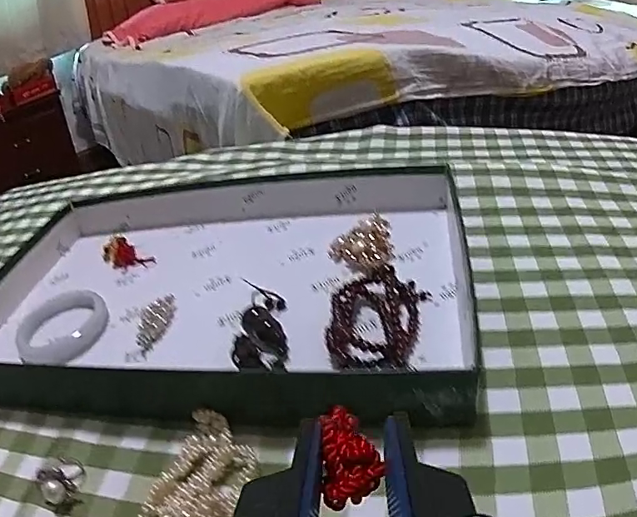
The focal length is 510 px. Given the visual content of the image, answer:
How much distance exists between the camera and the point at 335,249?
335 millimetres

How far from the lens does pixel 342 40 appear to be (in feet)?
2.645

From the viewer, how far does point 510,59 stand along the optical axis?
80.9cm

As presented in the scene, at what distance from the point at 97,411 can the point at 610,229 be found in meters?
0.354

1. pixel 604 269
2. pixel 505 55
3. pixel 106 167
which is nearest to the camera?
pixel 604 269

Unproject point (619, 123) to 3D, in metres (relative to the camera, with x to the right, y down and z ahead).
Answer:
(0.707, -0.341, 1.038)

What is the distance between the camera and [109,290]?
34.5 centimetres

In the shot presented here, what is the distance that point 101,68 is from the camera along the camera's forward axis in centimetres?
157.7

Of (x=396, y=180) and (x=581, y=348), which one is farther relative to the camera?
(x=396, y=180)

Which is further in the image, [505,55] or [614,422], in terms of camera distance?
[505,55]

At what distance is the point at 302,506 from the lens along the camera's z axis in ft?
0.265

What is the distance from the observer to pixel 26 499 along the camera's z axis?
19.7 cm

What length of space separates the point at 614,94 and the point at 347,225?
36.66 inches

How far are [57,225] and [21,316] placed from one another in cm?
10.0

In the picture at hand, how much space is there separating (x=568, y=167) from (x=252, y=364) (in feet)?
1.060

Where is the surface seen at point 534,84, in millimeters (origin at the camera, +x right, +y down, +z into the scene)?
(381, -322, 825)

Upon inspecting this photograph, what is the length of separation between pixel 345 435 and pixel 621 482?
13.2cm

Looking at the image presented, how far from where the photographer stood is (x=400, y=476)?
9.2 centimetres

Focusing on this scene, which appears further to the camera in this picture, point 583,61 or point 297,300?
point 583,61

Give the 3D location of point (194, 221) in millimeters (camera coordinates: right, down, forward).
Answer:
(-101, -31, 409)

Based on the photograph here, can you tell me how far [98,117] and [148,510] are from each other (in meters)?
1.921

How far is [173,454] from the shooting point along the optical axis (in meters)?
0.215

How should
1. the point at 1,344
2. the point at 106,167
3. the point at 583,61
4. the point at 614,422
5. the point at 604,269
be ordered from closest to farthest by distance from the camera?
the point at 614,422, the point at 604,269, the point at 1,344, the point at 583,61, the point at 106,167
